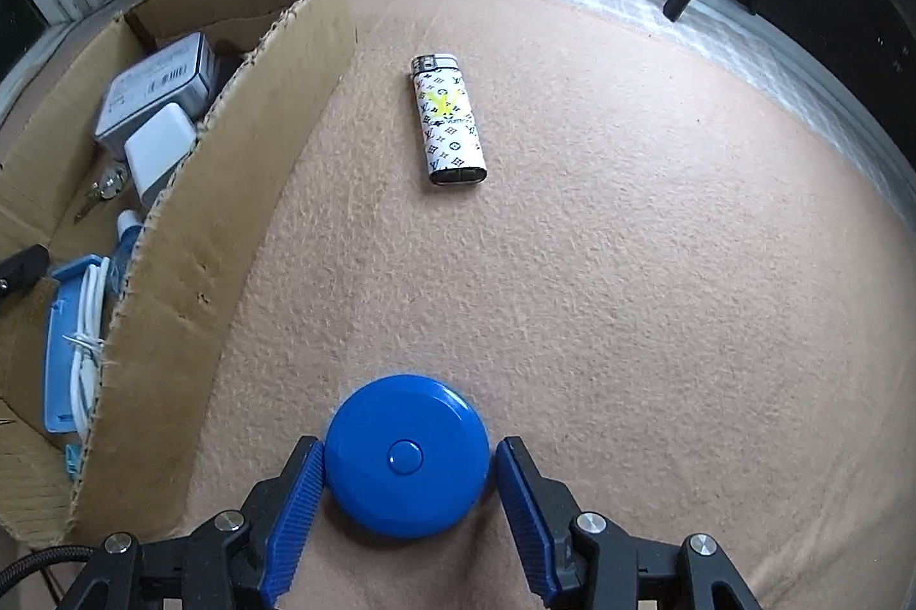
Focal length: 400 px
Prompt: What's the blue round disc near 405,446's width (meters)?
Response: I'd say 0.048 m.

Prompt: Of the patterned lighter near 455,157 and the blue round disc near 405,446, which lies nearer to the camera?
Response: It's the blue round disc.

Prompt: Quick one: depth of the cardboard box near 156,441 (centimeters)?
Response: 9.6 cm from the camera.

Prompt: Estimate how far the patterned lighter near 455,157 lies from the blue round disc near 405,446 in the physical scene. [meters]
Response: ~0.107 m

